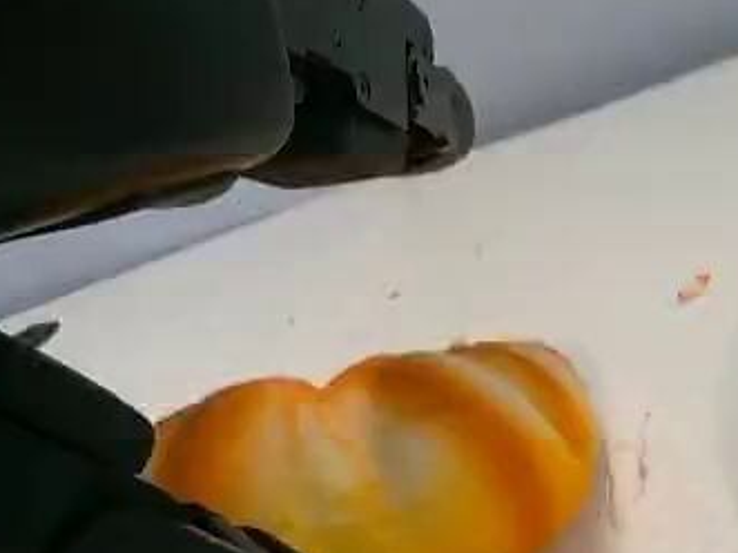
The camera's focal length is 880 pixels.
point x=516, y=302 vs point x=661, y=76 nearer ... point x=516, y=302
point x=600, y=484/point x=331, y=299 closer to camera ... point x=600, y=484
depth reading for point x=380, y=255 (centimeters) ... 38
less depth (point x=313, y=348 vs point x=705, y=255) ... point x=705, y=255
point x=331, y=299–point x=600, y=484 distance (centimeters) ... 19
